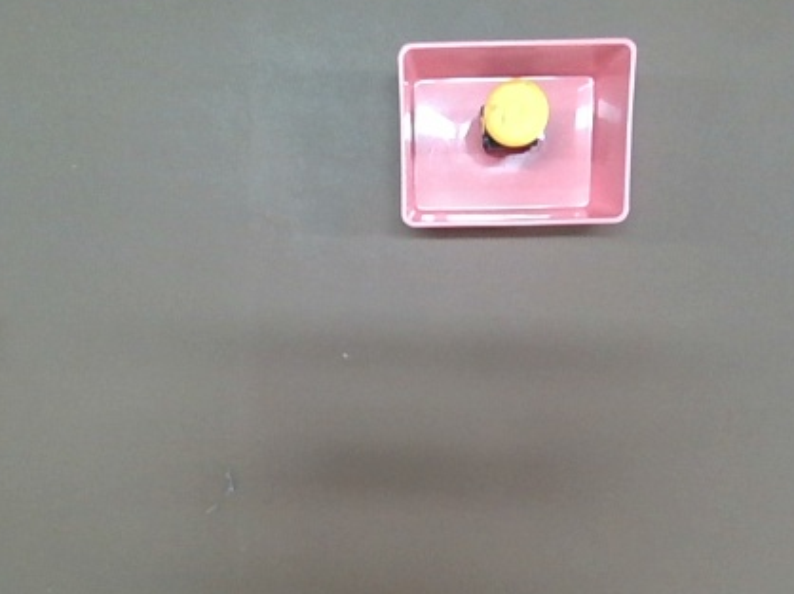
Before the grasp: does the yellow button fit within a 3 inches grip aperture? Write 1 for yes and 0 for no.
1

